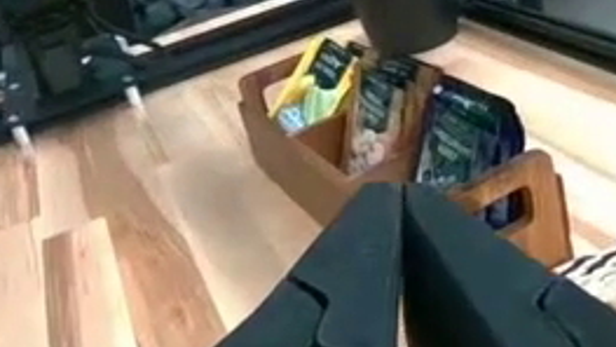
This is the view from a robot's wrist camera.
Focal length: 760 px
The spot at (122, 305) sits 17.3 in from the camera.
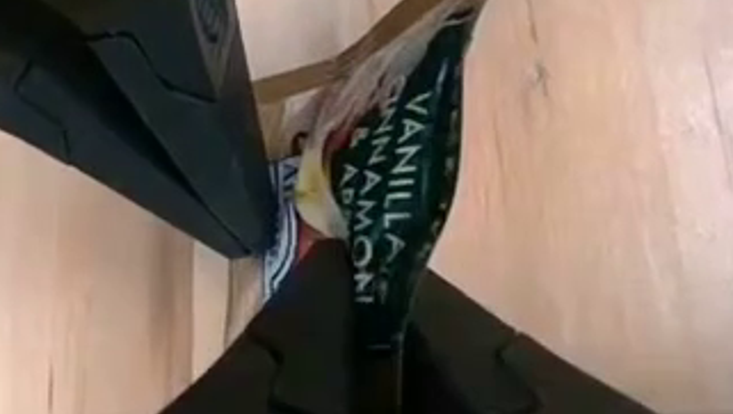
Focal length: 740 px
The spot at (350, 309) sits 3.4 in from the camera.
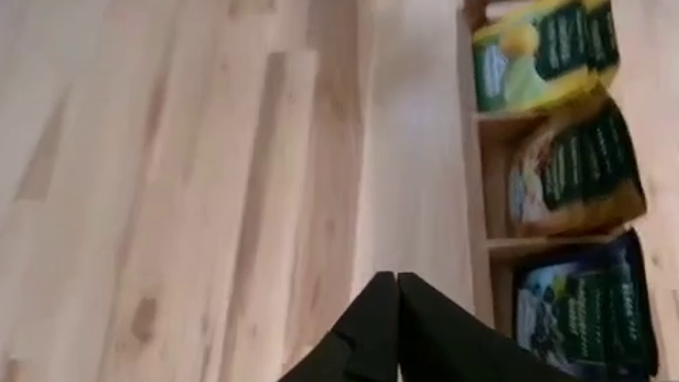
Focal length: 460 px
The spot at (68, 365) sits 13.3 in from the camera.
